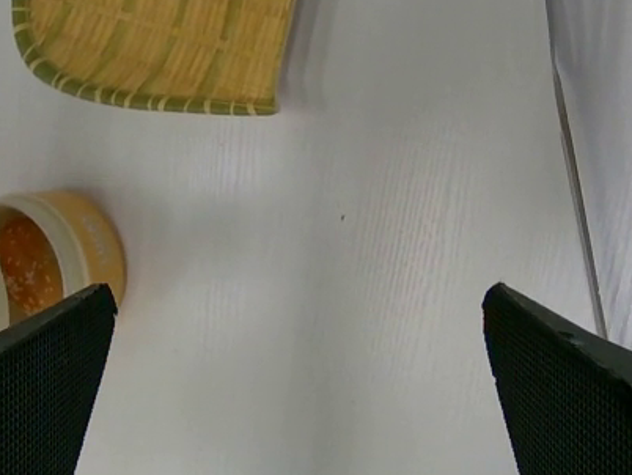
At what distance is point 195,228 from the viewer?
1.358 feet

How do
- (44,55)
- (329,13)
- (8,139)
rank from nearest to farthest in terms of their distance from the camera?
1. (329,13)
2. (44,55)
3. (8,139)

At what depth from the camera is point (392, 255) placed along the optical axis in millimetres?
361

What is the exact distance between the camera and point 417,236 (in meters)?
0.353

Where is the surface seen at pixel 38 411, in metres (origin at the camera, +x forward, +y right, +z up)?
(0.109, -0.049, -0.031)

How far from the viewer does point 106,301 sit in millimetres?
145

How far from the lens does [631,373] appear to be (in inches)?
3.68

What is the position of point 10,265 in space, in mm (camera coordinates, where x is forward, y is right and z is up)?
(402, -201, -18)

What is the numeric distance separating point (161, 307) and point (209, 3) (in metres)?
0.208

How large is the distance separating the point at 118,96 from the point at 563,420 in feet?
1.125

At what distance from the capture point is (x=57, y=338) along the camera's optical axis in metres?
0.116

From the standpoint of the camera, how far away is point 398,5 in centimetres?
33.6

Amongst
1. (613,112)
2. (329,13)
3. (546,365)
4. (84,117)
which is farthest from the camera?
(84,117)

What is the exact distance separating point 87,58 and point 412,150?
0.226m

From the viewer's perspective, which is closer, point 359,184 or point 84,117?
point 359,184

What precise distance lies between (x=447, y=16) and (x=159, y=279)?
256 millimetres

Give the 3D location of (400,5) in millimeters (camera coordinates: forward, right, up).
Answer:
(336, 47, 128)

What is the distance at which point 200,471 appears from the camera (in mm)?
446

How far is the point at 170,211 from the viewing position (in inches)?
16.54

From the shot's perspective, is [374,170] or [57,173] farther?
[57,173]

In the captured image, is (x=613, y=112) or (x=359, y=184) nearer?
(x=613, y=112)

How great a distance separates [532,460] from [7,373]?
96mm

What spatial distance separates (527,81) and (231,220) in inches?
7.79
